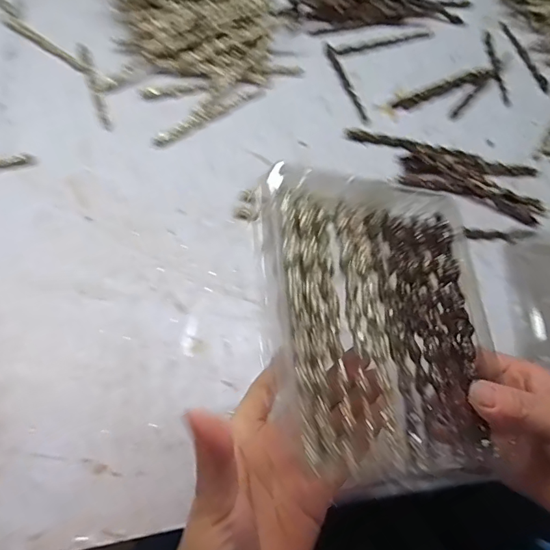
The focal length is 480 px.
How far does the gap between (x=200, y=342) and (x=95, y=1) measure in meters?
0.52

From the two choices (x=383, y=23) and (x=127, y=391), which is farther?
(x=383, y=23)

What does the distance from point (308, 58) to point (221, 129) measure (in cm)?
17.0

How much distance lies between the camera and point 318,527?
0.27m

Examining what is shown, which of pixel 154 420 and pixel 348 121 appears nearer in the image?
pixel 154 420

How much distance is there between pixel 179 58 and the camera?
58.5 cm

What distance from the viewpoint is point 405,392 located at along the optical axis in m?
0.27

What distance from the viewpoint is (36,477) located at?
0.34 m

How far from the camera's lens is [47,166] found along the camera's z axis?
497 mm

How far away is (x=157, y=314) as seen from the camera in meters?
0.42

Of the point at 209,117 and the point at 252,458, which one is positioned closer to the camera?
the point at 252,458

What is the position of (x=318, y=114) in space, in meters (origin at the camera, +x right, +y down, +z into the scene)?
(0.052, -0.192, 0.579)

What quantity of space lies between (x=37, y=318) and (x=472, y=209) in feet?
1.42

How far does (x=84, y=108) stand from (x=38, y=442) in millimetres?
367

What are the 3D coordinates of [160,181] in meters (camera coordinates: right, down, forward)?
(-0.120, -0.098, 0.507)

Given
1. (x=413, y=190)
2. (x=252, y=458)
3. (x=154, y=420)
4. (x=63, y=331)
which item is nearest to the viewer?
(x=252, y=458)

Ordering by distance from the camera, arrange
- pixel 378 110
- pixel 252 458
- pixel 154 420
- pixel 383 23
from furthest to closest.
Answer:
pixel 383 23, pixel 378 110, pixel 154 420, pixel 252 458

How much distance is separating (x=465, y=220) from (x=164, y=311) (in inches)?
12.53

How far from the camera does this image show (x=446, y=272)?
1.024 feet

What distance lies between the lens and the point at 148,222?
1.557ft

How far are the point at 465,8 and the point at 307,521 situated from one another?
76.9cm

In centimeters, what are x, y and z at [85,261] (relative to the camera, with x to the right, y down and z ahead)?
(-17.3, -1.2, 44.3)

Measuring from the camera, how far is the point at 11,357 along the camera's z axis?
1.275 feet
